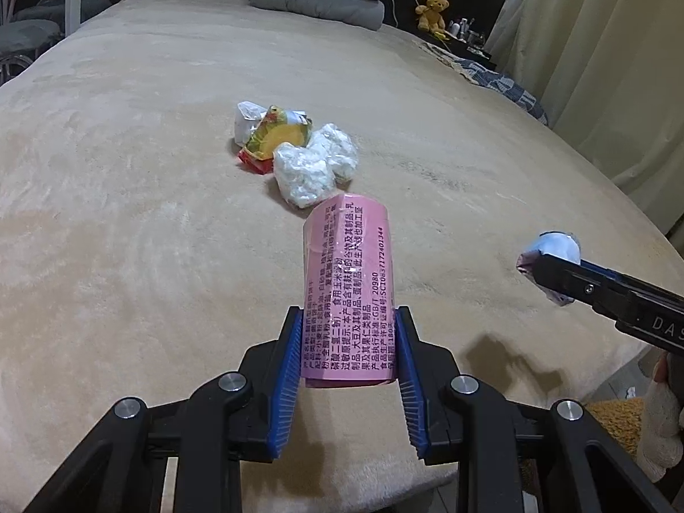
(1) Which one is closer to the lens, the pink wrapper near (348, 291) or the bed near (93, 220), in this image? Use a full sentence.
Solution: Comparing the pink wrapper near (348, 291) with the bed near (93, 220), the nearer to the camera is the pink wrapper.
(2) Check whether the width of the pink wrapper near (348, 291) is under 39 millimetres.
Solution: yep
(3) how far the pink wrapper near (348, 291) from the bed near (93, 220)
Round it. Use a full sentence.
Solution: Taking depth into account, the pink wrapper near (348, 291) and the bed near (93, 220) are 22 centimetres apart.
